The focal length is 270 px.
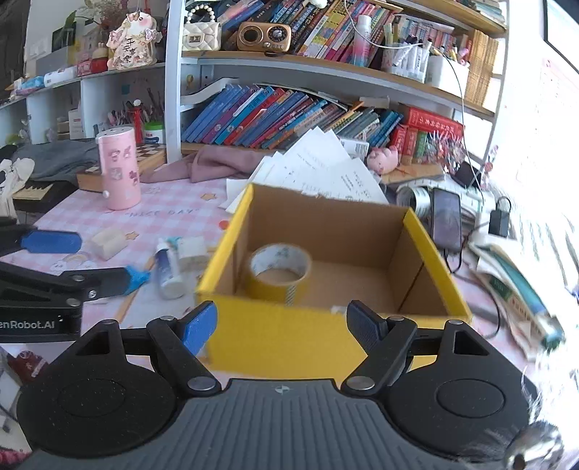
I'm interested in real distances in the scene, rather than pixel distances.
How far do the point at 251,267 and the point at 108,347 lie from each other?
0.895ft

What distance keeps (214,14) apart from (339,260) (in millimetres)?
705

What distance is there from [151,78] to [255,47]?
21.45 inches

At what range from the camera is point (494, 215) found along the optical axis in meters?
0.50

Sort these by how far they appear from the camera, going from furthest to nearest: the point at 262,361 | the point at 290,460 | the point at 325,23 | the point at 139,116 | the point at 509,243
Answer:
the point at 139,116
the point at 325,23
the point at 509,243
the point at 262,361
the point at 290,460

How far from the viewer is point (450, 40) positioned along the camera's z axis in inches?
20.49

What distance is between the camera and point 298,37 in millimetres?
585

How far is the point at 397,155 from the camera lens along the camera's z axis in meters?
0.72

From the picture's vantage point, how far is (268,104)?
70.5 cm

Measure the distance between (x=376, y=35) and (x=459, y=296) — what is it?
2.297 feet

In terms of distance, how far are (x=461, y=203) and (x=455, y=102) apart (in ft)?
1.09

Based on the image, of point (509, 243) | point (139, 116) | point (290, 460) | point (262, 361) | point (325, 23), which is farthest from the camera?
point (139, 116)

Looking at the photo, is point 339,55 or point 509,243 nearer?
point 509,243

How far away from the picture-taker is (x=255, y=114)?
723 millimetres

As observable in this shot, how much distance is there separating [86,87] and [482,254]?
4.155 ft

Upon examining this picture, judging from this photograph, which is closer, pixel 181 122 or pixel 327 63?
pixel 327 63

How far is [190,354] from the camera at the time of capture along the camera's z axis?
0.07 m

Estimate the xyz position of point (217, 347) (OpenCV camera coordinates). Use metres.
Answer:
(-0.059, 0.099, 0.234)

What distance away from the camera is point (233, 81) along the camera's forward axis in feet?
2.50

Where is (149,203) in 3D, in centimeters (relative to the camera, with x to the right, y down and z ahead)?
(-28.2, -8.0, 53.1)

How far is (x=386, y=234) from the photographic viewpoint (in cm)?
39.0

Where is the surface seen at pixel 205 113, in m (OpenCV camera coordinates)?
(-0.226, -0.386, 0.730)
